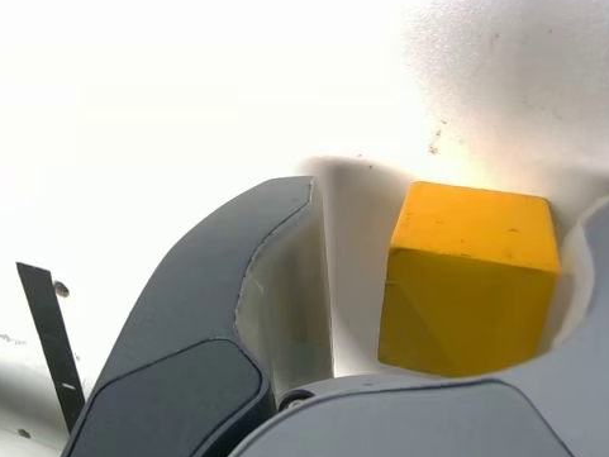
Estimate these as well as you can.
**nearer the camera? the cube at column 467, row 279 or the surface at column 223, row 336**
The surface at column 223, row 336.

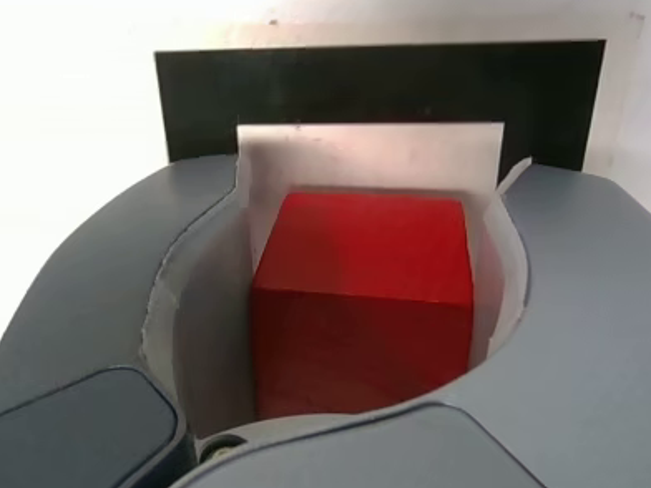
**nearer the camera? the surface at column 133, row 72 or the red cube at column 361, row 304**
The red cube at column 361, row 304.

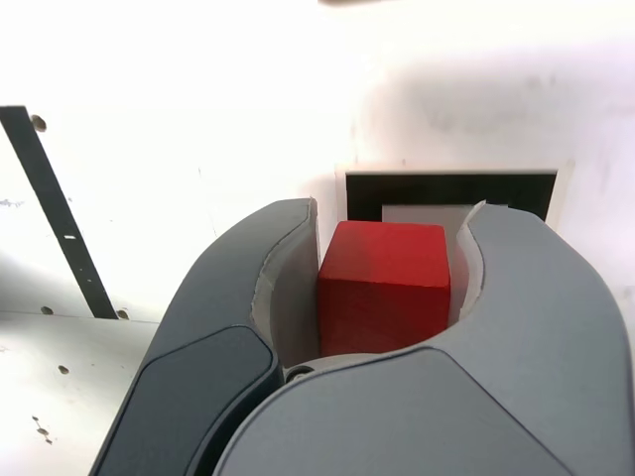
**nearer the camera? the red cube at column 385, row 286 or the surface at column 94, row 379**
The red cube at column 385, row 286.

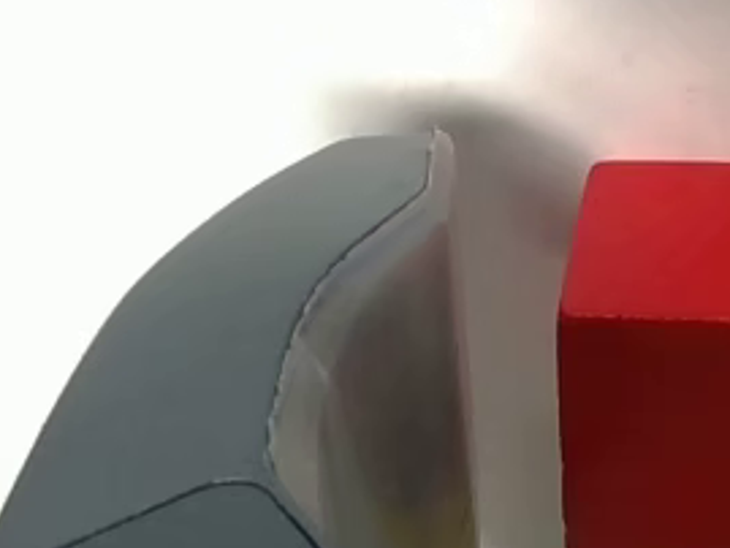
**nearer the camera? the surface at column 633, row 305 or the surface at column 142, row 9**
The surface at column 633, row 305.

